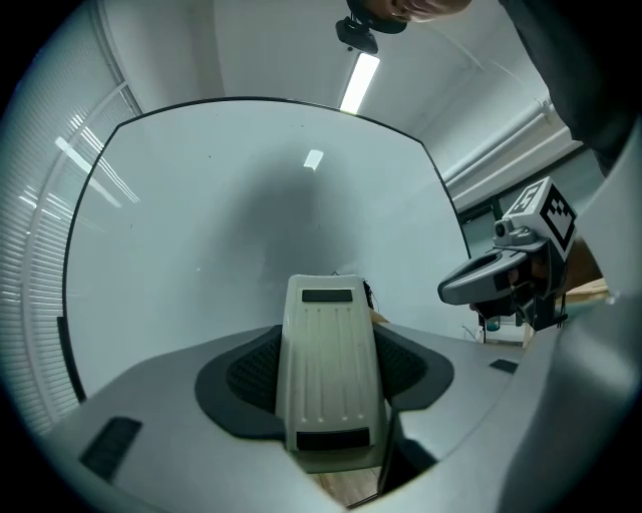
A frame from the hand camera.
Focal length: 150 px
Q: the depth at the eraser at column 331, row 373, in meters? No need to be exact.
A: It's 0.06 m away.
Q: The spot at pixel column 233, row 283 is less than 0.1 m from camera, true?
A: no
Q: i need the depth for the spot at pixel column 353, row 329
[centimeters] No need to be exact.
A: About 7 cm from the camera.
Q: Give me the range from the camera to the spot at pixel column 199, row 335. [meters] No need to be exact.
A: About 0.17 m.
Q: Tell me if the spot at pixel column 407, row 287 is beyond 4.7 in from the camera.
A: yes
